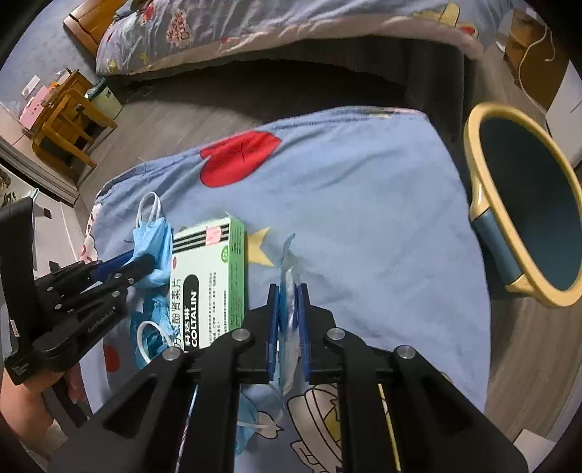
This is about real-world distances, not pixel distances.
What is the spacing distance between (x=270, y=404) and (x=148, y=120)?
109.1cm

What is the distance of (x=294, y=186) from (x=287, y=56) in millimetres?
456

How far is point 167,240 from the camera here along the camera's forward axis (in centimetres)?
20.1

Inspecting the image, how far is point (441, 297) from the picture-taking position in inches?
5.56

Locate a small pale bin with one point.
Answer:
(106,98)

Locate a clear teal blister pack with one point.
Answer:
(288, 269)

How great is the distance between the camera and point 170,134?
66.3 centimetres

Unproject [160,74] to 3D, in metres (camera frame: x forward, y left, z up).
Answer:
(0.723, 0.612, 0.789)

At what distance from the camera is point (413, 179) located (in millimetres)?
172

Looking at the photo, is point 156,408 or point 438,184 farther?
point 438,184

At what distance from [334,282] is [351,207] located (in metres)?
0.065

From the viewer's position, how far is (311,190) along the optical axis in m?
0.196

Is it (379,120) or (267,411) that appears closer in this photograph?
(267,411)

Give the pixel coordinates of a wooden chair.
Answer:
(66,127)

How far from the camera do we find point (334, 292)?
16.5cm

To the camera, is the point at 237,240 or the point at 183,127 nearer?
the point at 237,240

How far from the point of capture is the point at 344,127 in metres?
0.203

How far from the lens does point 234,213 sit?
0.206 m

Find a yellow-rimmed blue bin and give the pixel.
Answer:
(527, 218)

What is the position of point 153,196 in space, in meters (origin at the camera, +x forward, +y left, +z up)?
(0.232, 0.163, 0.050)

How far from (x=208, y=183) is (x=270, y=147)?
0.249ft
